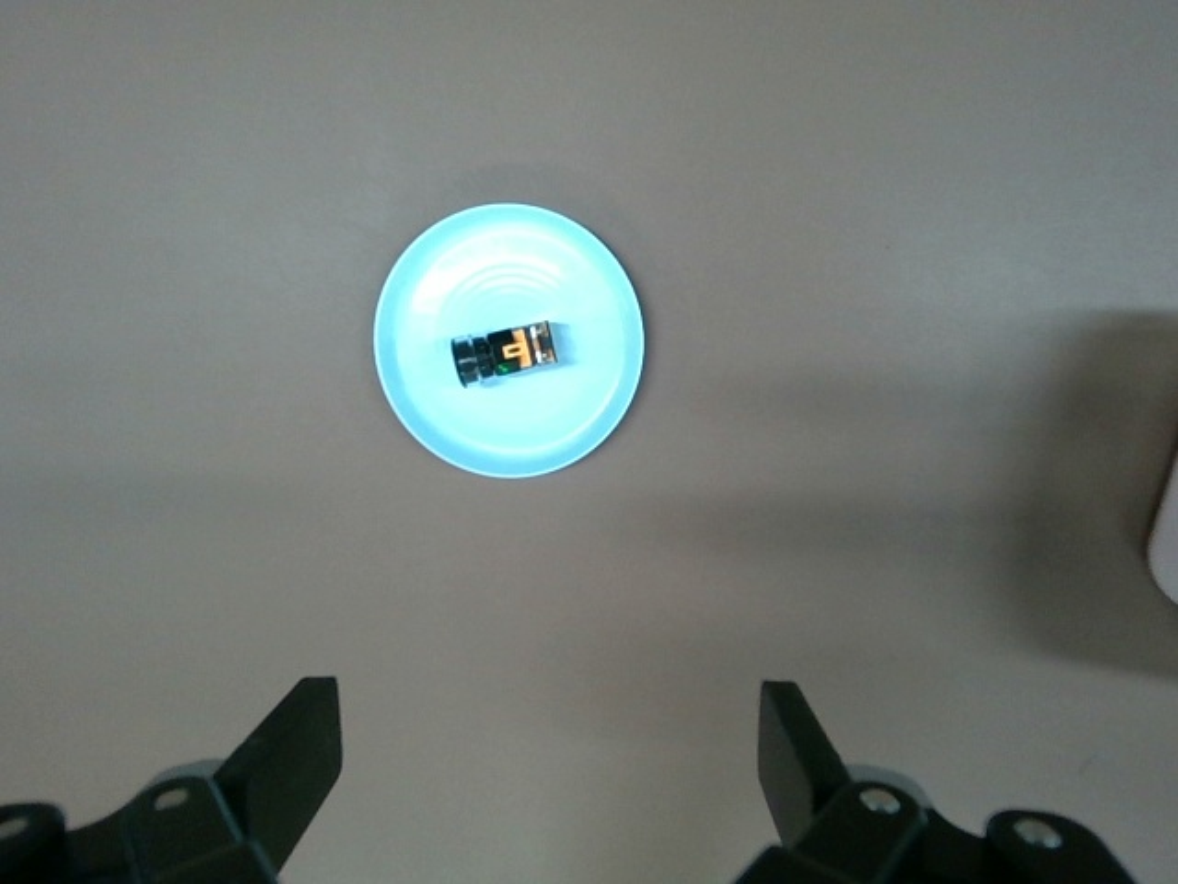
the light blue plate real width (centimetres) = 18.5
